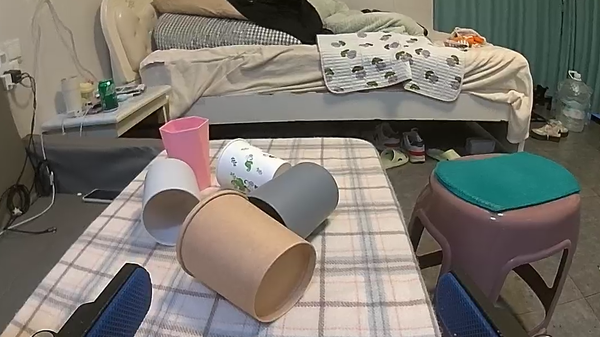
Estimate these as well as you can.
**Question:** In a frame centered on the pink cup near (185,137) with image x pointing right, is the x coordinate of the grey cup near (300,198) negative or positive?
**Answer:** positive

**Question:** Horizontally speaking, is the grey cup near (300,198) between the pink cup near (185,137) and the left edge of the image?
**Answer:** no

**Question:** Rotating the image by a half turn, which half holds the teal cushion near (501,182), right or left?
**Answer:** left

